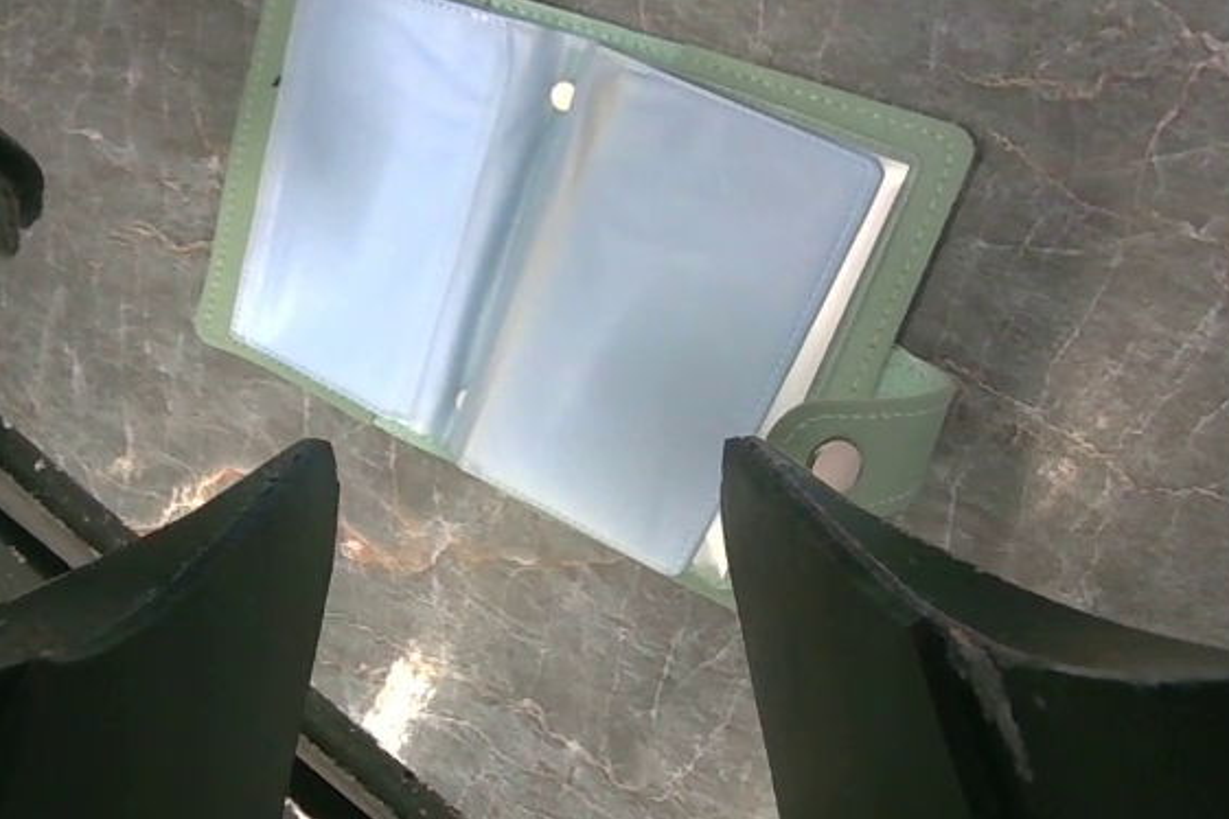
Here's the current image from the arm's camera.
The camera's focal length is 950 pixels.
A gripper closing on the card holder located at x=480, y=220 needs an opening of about 9.9 cm.
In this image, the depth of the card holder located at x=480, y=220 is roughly 20.5 cm.
